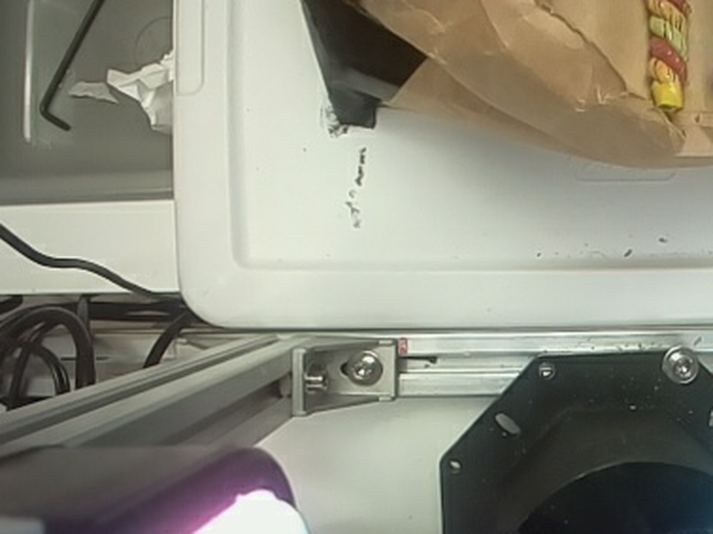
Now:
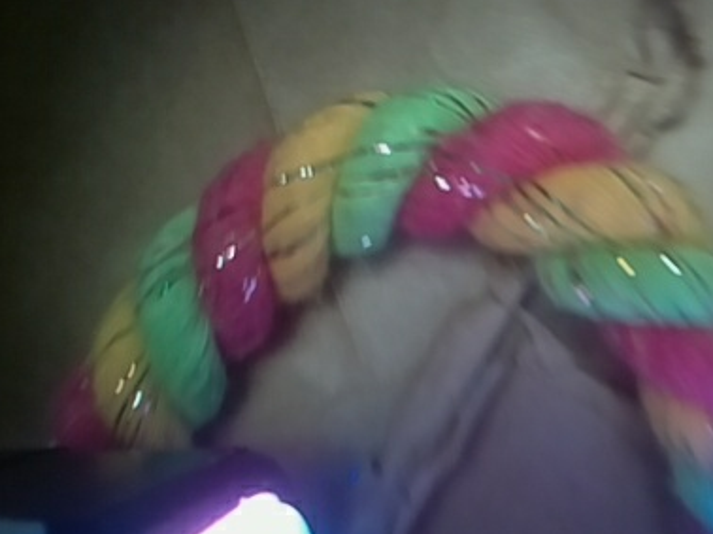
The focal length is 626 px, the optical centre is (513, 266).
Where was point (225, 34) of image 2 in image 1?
out of view
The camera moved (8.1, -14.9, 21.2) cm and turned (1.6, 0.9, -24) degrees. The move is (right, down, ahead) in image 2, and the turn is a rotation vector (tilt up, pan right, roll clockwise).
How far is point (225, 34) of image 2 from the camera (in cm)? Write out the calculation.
Same point in image 1: out of view, so can't triangulate
Depth ≈ 8.4 cm
